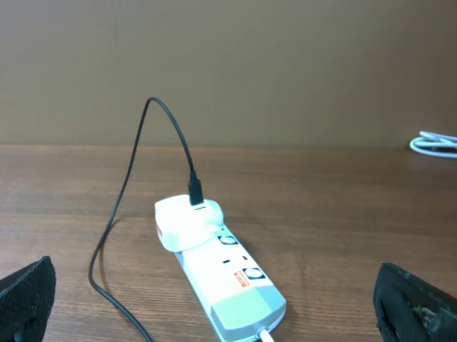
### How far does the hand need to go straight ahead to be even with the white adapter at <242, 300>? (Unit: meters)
Roughly 0.136 m.

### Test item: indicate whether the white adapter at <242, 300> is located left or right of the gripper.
Right.

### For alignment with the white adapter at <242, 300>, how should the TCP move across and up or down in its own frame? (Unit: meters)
0.023 m to the right; 0.160 m down.

